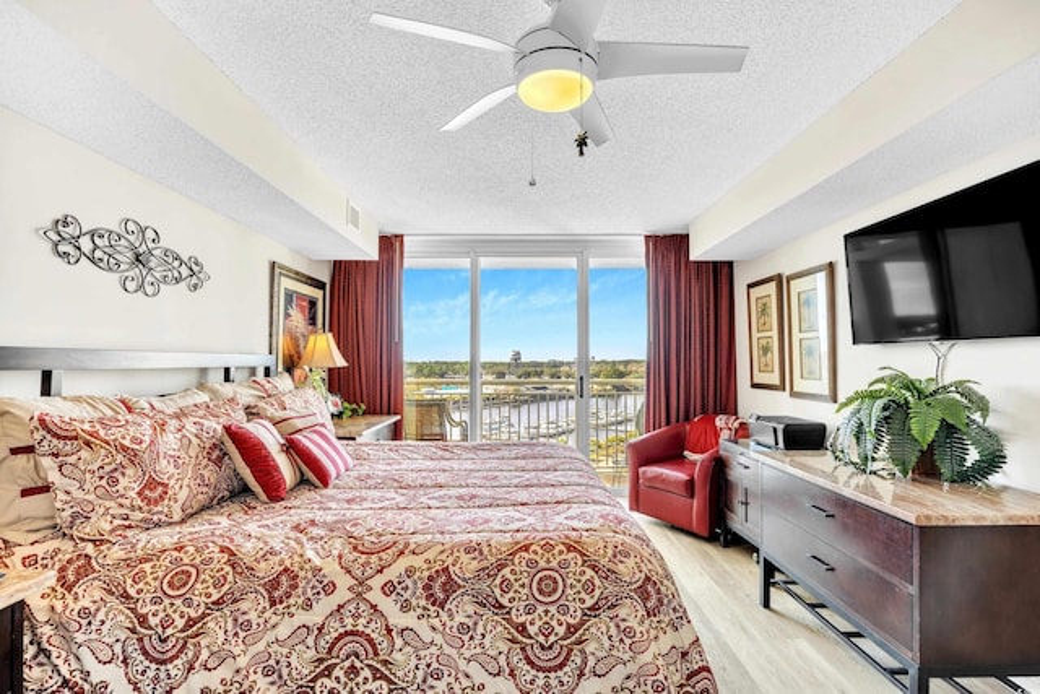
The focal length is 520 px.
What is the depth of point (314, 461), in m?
2.31
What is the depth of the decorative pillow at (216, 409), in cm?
225.8
